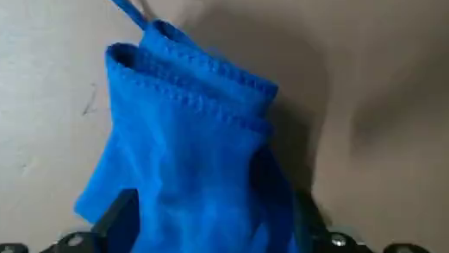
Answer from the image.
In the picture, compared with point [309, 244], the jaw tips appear higher.
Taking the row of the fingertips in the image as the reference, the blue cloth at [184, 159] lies above it.
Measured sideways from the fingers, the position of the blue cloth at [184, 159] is 1.3cm to the left.
